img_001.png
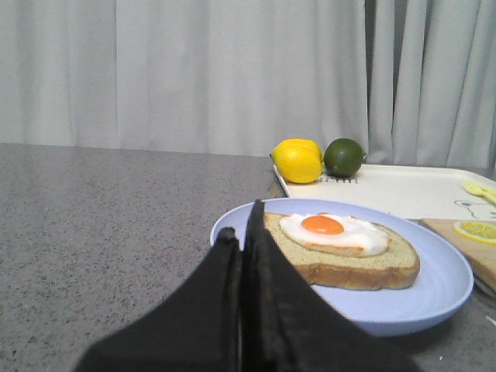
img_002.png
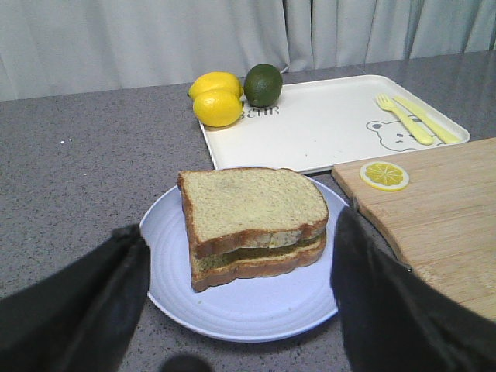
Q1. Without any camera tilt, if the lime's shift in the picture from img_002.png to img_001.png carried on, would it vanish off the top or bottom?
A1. bottom

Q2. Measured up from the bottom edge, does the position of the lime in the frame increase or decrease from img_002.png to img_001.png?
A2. decrease

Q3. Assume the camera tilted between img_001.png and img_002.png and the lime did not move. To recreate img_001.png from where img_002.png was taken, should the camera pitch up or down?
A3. up

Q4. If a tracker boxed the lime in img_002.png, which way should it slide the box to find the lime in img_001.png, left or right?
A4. right

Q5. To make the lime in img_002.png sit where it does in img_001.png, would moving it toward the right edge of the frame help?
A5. yes

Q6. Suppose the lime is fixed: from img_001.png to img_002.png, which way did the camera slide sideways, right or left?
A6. right

